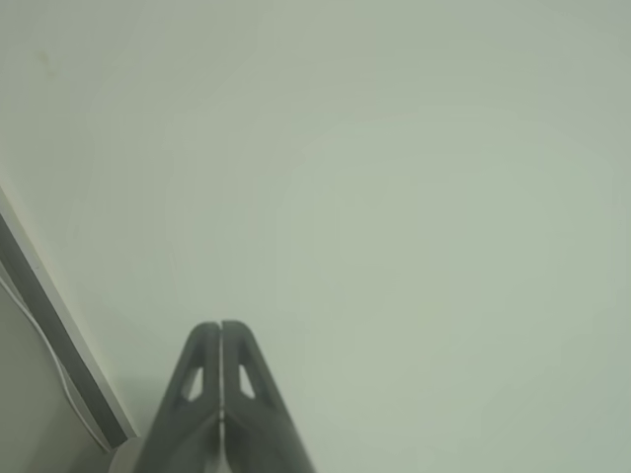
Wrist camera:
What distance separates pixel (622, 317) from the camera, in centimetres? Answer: 78.1
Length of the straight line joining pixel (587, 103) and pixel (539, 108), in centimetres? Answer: 5.3
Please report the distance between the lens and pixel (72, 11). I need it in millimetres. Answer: 579
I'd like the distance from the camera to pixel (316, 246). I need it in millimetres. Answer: 729
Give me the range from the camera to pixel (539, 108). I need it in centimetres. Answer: 65.0
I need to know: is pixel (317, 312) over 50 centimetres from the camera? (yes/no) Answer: yes
